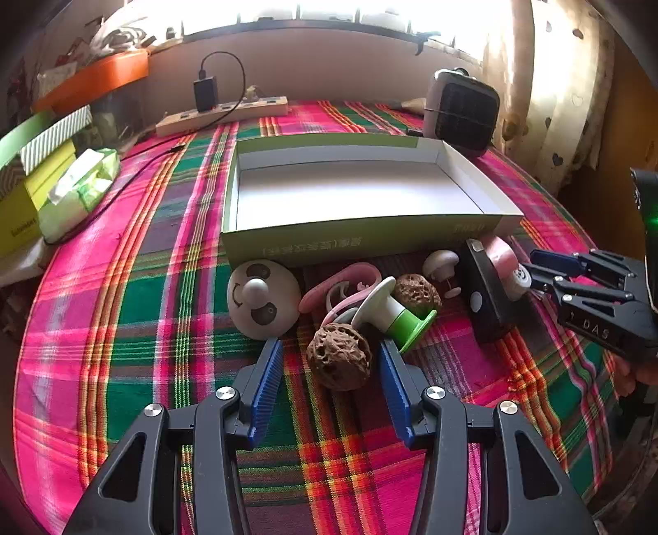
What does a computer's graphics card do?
It processes and produces the images shown on the screen.
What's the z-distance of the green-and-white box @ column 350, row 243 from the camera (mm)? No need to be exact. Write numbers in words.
one hundred fifty-one millimetres
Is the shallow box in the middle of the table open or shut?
Open
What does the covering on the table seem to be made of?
It seems to be made of woven fabric.
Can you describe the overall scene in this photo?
A round table with a bright plaid cloth stands near a window, with a cluster of small objects in the middle. Dark gripper jaws with blue pads reach in from the bottom, and another gripper is visible on the right. Boxes, a power strip and other household things sit around the edges.
